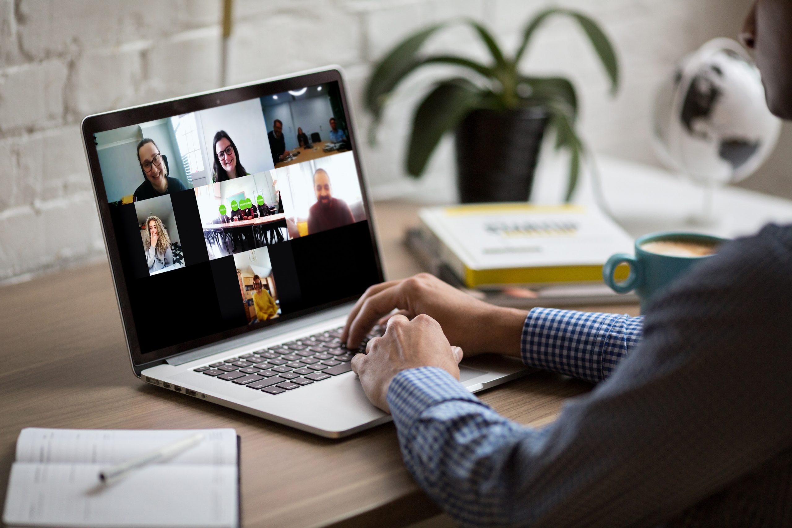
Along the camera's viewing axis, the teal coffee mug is 42.6 inches out.
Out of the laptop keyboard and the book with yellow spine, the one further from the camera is the book with yellow spine.
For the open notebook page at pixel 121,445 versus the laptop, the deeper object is the laptop.
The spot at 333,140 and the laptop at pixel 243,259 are 6.2 inches apart.
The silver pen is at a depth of 33.4 inches.
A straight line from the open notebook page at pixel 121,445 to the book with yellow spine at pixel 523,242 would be 21.9 inches long.
